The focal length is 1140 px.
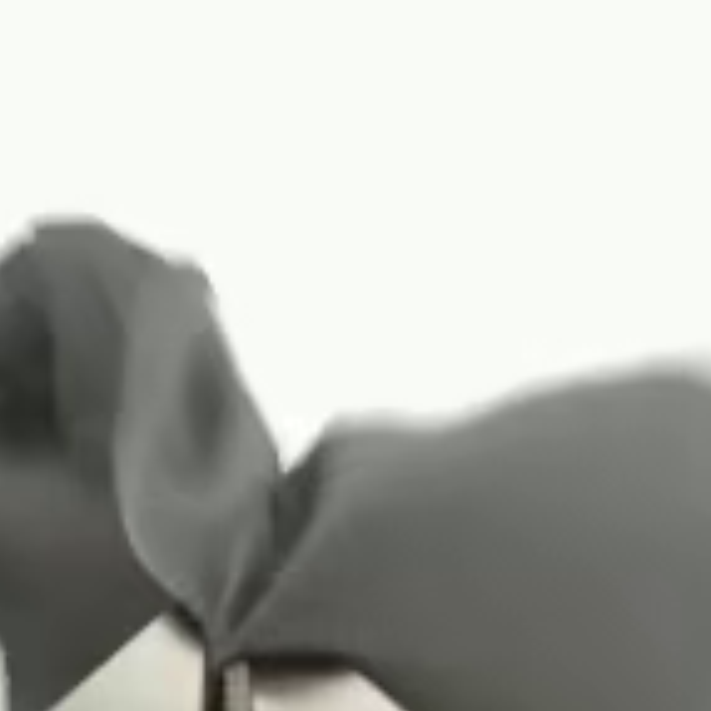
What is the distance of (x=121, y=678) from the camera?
0.482 ft

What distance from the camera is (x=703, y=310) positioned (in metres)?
0.39

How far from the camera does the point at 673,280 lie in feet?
1.31

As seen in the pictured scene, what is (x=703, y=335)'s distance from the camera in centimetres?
39.1

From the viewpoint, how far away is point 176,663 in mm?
154

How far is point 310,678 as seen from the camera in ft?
0.49
